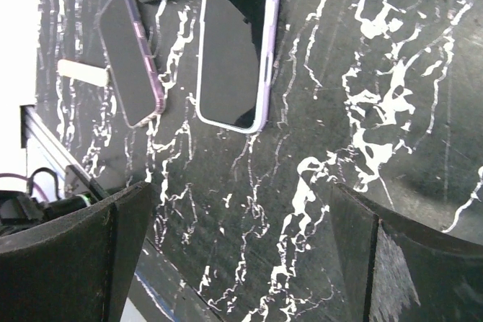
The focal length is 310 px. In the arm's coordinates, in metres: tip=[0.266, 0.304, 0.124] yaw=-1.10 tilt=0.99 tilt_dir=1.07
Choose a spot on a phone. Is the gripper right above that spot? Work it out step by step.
Phone: at (238, 12)
Going straight down, the gripper lands at: (336, 163)
Offset right in the picture ≈ -0.078 m
Offset up in the picture ≈ 0.118 m
Picture right, in the arm's axes = (cos(yaw), sin(yaw)) = (cos(-1.10), sin(-1.10)) = (0.454, -0.891)
Picture up, in the arm's axes = (-sin(yaw), cos(yaw)) = (0.891, 0.454)
Move = offset right × picture right + offset up × picture up = -0.078 × (0.454, -0.891) + 0.118 × (0.891, 0.454) = (0.070, 0.123) m
New position = tip + move = (0.266, 0.304) + (0.070, 0.123) = (0.336, 0.427) m
Length of the move = √(0.070² + 0.123²) = 0.142 m
Lined up (within 0.02 m)? 0.142 ≥ 0.02, so no
